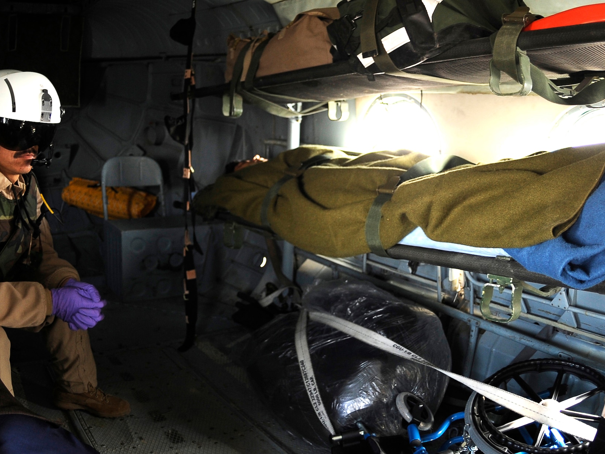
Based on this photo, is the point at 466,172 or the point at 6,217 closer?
the point at 466,172

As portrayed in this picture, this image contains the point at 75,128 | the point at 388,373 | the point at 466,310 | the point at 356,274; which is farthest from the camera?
the point at 75,128

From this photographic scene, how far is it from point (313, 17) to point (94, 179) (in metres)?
4.08

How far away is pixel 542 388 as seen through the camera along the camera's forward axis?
270cm

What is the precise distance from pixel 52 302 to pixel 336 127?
239 centimetres

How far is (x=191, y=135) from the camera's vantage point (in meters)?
3.54

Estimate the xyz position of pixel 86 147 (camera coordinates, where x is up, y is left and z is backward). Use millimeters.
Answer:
(891, 2407, -5895)

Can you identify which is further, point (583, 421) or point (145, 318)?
point (145, 318)

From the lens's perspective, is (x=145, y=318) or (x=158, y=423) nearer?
(x=158, y=423)

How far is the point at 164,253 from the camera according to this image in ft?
14.9

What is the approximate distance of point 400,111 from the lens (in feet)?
11.9

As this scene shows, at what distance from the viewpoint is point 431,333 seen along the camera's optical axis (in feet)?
9.38

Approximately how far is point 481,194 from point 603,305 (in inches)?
41.3

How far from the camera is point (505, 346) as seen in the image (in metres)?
2.92

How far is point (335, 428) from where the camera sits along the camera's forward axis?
8.33 ft

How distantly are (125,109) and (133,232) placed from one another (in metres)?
2.12

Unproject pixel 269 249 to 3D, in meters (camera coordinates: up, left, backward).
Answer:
(-0.16, 0.23, -3.80)

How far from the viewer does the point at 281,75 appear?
2869mm

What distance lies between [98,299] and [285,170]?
4.11ft

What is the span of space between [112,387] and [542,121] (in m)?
2.78

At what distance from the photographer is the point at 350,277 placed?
3731 millimetres

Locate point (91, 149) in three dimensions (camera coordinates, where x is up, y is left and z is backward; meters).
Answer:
(0.87, 2.36, -5.93)

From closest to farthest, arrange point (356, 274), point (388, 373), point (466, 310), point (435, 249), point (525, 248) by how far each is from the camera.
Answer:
point (525, 248), point (435, 249), point (388, 373), point (466, 310), point (356, 274)
